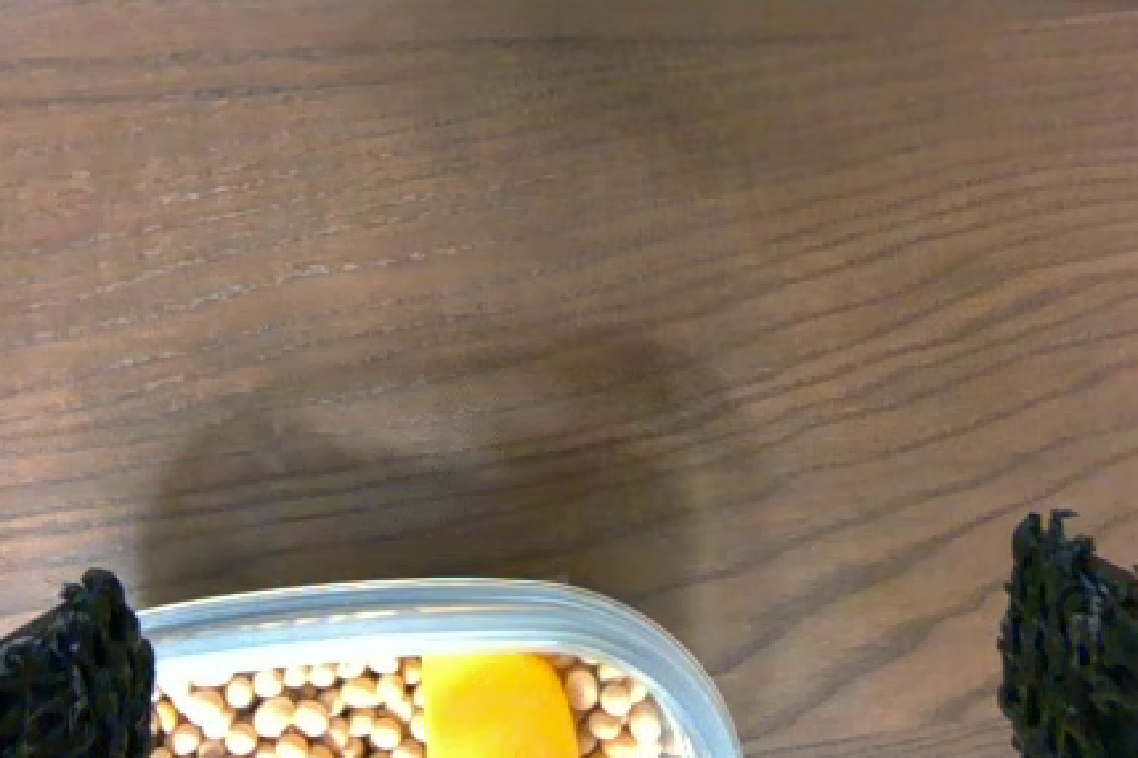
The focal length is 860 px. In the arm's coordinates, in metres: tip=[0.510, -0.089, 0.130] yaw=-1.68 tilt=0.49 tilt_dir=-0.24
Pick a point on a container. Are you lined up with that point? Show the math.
Container: pixel (218, 637)
Spot straight below the gripper: (516, 491)
Error right in the picture ≈ -0.056 m
Error up in the picture ≈ -0.018 m
Picture right, in the arm's axes = (cos(yaw), sin(yaw)) = (cos(-1.68), sin(-1.68)) = (-0.109, -0.994)
Picture up, in the arm's axes = (-sin(yaw), cos(yaw)) = (0.994, -0.109)
Move = error right × picture right + error up × picture up = -0.056 × (-0.109, -0.994) + (-0.018) × (0.994, -0.109) = (-0.012, 0.058) m
New position = tip + move = (0.510, -0.089) + (-0.012, 0.058) = (0.498, -0.031) m
Length of the move = √((-0.012)² + 0.058²) = 0.059 m
Lined up (within 0.02 m)? 0.059 ≥ 0.02, so no
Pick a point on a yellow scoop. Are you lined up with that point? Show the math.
Yellow scoop: pixel (500, 730)
Spot straight below the gripper: (516, 491)
Error right in the picture ≈ -0.004 m
Error up in the picture ≈ -0.038 m
Picture right, in the arm's axes = (cos(yaw), sin(yaw)) = (cos(-1.68), sin(-1.68)) = (-0.109, -0.994)
Picture up, in the arm's axes = (-sin(yaw), cos(yaw)) = (0.994, -0.109)
Move = error right × picture right + error up × picture up = -0.004 × (-0.109, -0.994) + (-0.038) × (0.994, -0.109) = (-0.037, 0.008) m
New position = tip + move = (0.510, -0.089) + (-0.037, 0.008) = (0.473, -0.081) m
Length of the move = √((-0.037)² + 0.008²) = 0.038 m
Lined up (within 0.02 m)? 0.038 ≥ 0.02, so no
